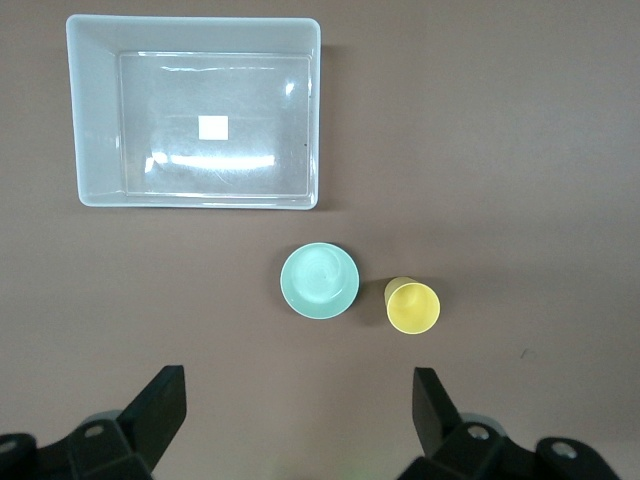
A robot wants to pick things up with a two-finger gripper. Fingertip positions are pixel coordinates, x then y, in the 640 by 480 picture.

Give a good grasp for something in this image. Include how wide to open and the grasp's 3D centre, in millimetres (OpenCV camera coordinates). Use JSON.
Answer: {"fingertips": [[340, 279], [363, 279]], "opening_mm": 37, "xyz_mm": [46, 56, 623]}

